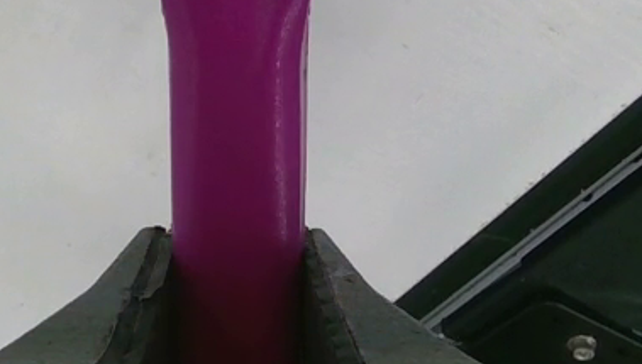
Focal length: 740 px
- How far do you reckon the spot at (197, 359) is from the spot at (493, 283)? (Unit: cm)
- Approx. 26.8 cm
- I'd like to know which is nearer the camera: the spot at (422, 236) or the spot at (44, 347).
- The spot at (44, 347)
- What's the distance from my viewpoint to the spot at (197, 359)? (Unit: cm)
- Approx. 12.1 cm
- which of the spot at (492, 90) and the spot at (188, 132) does the camera see from farther away
- The spot at (492, 90)
- In this picture, how far from the camera is the spot at (493, 283)? (Unit: cm)
- Approx. 36.7 cm
- Is the separation between the spot at (415, 68) and the camera under 20 cm?
- Nope
